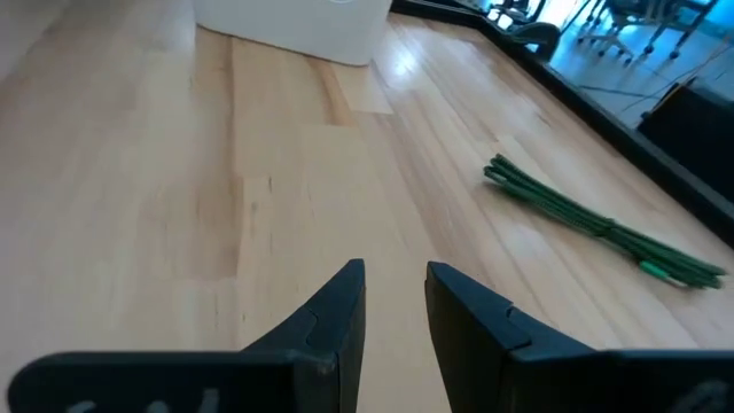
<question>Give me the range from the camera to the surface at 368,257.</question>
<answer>I'd say 8.0 in.</answer>
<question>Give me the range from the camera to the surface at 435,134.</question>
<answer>I'd say 12.6 in.</answer>
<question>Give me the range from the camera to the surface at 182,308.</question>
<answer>I'd say 6.2 in.</answer>
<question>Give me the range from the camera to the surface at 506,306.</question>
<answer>I'd say 3.0 in.</answer>
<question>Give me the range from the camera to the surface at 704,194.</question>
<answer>I'd say 12.9 in.</answer>
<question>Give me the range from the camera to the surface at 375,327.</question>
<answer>I'd say 6.8 in.</answer>
